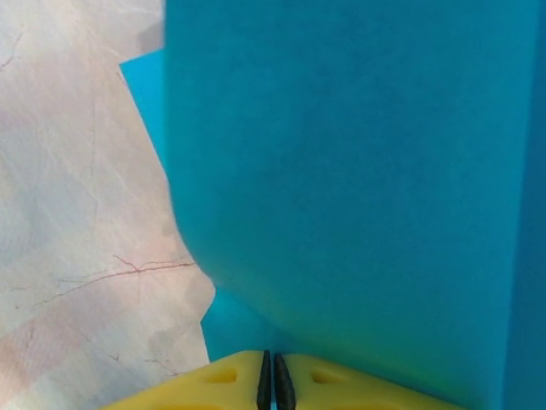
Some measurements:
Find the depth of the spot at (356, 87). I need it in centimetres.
6.1 cm, roughly.

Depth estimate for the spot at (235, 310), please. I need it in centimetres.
About 9.3 cm.

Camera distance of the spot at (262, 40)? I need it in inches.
That's 2.5 in.

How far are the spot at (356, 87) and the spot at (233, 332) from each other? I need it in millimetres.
~57 mm

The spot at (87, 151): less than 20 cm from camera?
Yes.

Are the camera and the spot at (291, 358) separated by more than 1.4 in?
Yes.

